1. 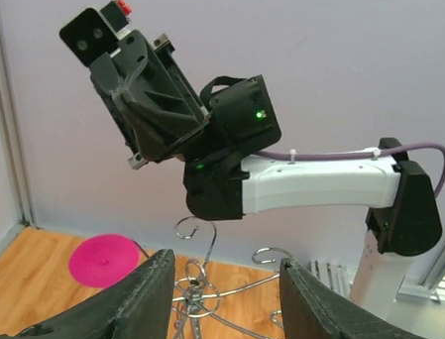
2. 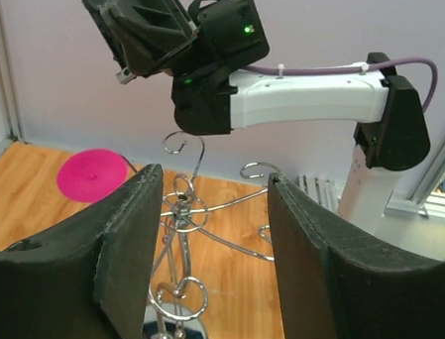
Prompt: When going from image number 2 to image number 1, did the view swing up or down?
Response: up

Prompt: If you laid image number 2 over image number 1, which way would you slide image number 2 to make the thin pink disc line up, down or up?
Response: down

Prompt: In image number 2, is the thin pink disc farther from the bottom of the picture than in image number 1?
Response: yes

